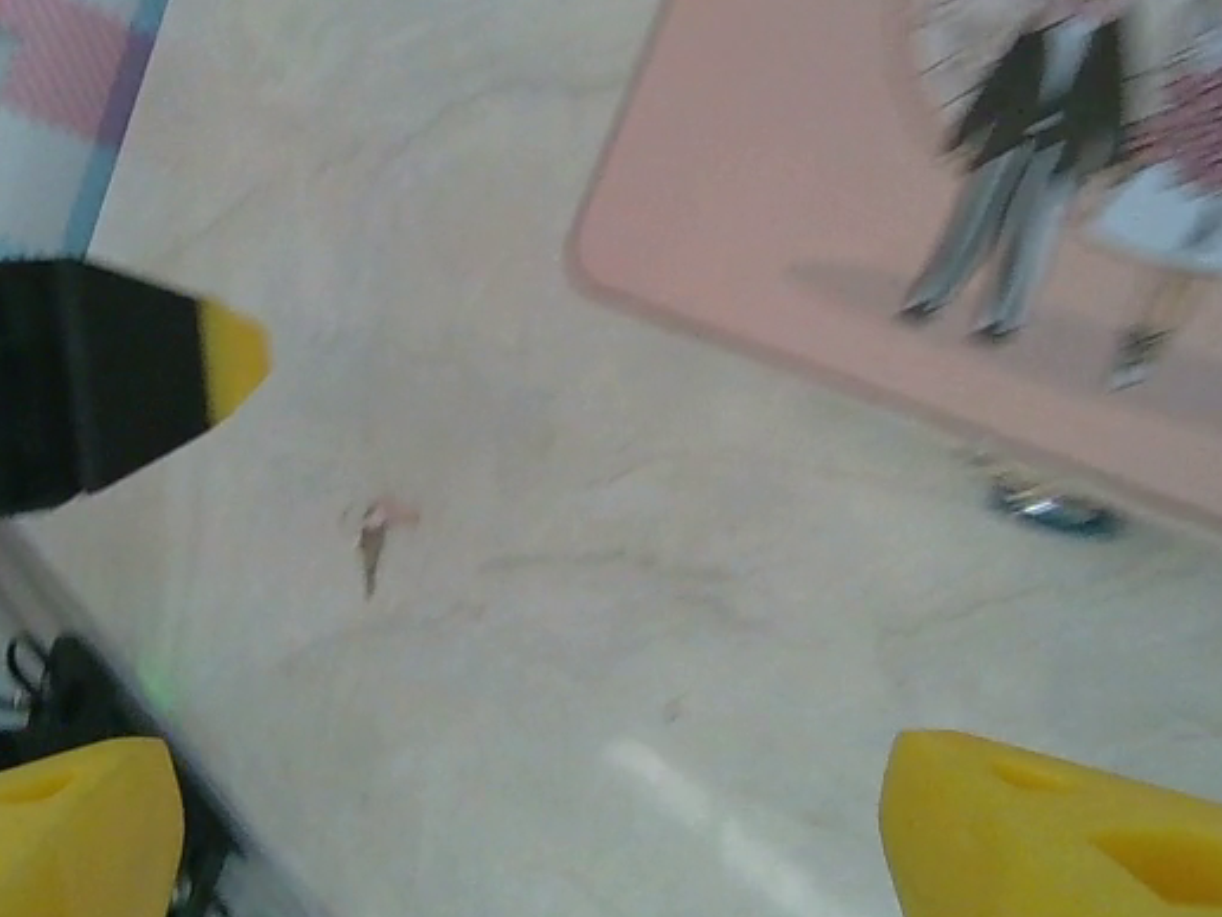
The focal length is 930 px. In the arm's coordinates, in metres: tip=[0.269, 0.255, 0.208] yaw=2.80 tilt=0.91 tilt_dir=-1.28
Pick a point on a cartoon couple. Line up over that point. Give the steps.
Cartoon couple: at (1052, 145)
Going straight down, the gripper lands at: (982, 698)
Gap right in the picture ≈ 0.042 m
Gap up in the picture ≈ 0.105 m
Picture right, in the arm's axes = (cos(yaw), sin(yaw)) = (cos(2.80), sin(2.80)) = (-0.942, 0.335)
Picture up, in the arm's axes = (-sin(yaw), cos(yaw)) = (-0.335, -0.942)
Move = gap right × picture right + gap up × picture up = 0.042 × (-0.942, 0.335) + 0.105 × (-0.335, -0.942) = (-0.075, -0.085) m
New position = tip + move = (0.269, 0.255) + (-0.075, -0.085) = (0.194, 0.170) m
Length of the move = √((-0.075)² + (-0.085)²) = 0.113 m
Lined up before moving (within 0.02 m)? 0.113 ≥ 0.02, so no
